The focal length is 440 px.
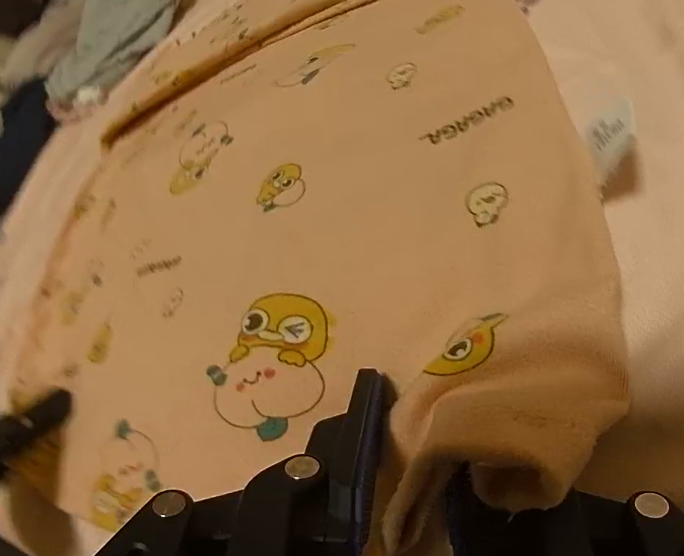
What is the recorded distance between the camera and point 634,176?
4.04 inches

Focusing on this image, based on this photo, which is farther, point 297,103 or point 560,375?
point 297,103

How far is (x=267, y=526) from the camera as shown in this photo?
6.6cm

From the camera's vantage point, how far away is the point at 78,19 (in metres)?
0.80

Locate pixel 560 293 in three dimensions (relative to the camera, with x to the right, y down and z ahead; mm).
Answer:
(50, 4, 93)

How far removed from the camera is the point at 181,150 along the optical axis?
25.5cm

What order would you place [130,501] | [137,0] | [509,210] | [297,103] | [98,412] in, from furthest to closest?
1. [137,0]
2. [297,103]
3. [98,412]
4. [130,501]
5. [509,210]

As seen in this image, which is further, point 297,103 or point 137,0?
point 137,0

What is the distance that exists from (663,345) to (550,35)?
138 millimetres

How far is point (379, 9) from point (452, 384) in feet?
0.75

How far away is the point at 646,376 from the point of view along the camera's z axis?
79 mm

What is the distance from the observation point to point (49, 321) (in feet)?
0.85

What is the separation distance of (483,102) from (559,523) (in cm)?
12.8

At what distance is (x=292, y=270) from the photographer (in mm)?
148

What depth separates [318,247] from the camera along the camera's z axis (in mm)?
146

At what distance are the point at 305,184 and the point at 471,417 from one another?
0.12 meters

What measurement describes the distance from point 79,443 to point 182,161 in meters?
0.16

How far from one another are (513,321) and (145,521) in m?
0.09

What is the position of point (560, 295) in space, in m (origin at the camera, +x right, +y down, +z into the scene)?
(0.050, 0.004, 0.093)

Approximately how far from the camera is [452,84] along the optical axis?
0.491 ft

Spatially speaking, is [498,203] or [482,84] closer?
[498,203]

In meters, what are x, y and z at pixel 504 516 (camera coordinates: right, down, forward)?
(0.027, 0.043, 0.067)

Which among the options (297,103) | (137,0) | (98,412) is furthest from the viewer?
(137,0)
